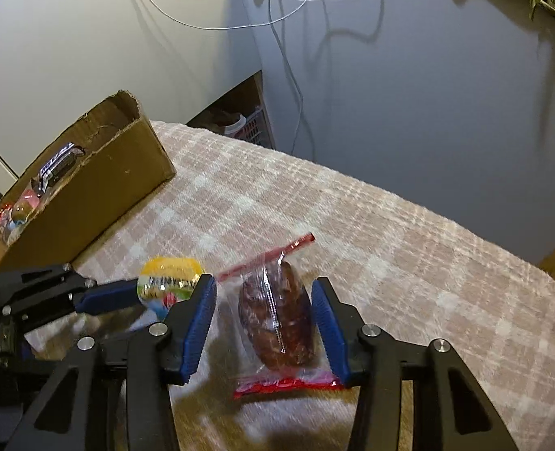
<question>Tell me the distance from the viewpoint to the spot at pixel 178,365.</question>
<answer>65 mm.</answer>
<question>So how far is the spot at pixel 178,365 from the spot at pixel 265,236?</question>
<answer>103 mm.</answer>
<question>Depth of the spot at pixel 110,118 from the viewer?</question>
<answer>256 mm.</answer>
<question>Tell me the distance between the camera and the spot at pixel 265,236.</question>
<answer>158 mm.</answer>
<question>Which of the spot at pixel 295,242 or the spot at pixel 151,103 is the shorter distance from the camera?</question>
<answer>The spot at pixel 295,242.</answer>
<question>What's farther from the viewpoint: the spot at pixel 179,284 or the spot at pixel 328,93?</question>
<answer>The spot at pixel 328,93.</answer>
